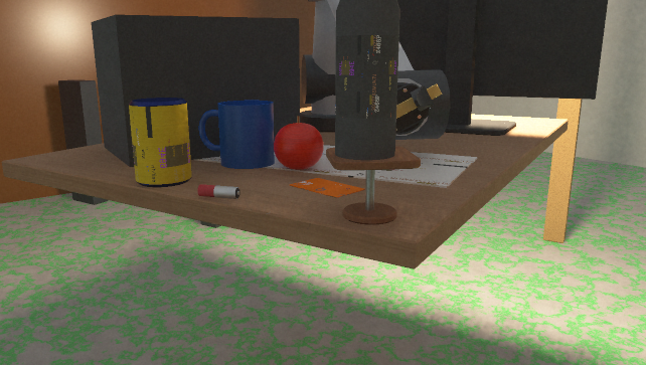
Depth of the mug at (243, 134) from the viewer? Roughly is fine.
75 cm
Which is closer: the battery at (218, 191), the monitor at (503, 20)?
the battery
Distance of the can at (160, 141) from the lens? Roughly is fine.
65 cm
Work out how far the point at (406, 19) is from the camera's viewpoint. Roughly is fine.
117 cm
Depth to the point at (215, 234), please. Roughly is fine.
233 cm
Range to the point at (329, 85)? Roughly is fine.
111 cm
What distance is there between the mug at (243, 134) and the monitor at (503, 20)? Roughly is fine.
64 cm
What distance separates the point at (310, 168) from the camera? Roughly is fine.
77 cm
